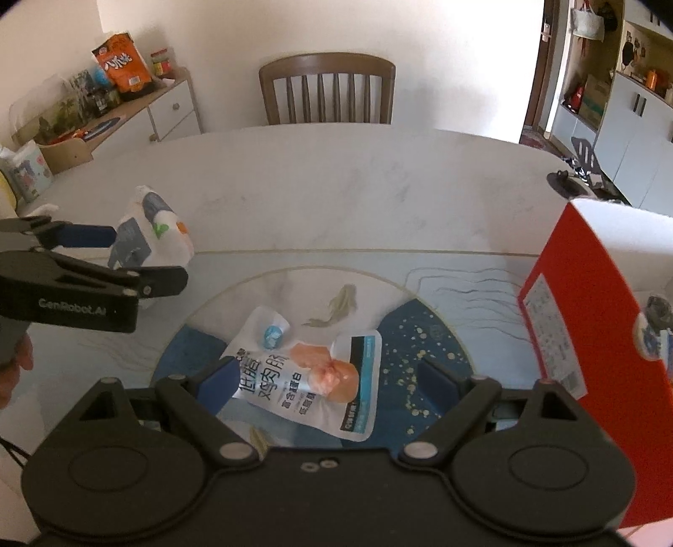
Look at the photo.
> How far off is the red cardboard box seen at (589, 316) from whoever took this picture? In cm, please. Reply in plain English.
I'd estimate 14.4 cm.
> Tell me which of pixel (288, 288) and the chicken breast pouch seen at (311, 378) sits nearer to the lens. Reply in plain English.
That's the chicken breast pouch seen at (311, 378).
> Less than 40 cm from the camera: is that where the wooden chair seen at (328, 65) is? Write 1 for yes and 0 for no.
0
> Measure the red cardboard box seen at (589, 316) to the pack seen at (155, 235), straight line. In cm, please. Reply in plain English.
About 31.2 cm.
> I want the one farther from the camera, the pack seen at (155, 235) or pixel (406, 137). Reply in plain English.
Pixel (406, 137) is the more distant one.
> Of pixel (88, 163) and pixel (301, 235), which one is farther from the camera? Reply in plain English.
Pixel (88, 163) is further.
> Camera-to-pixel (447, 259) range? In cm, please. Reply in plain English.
About 27.2 cm from the camera.
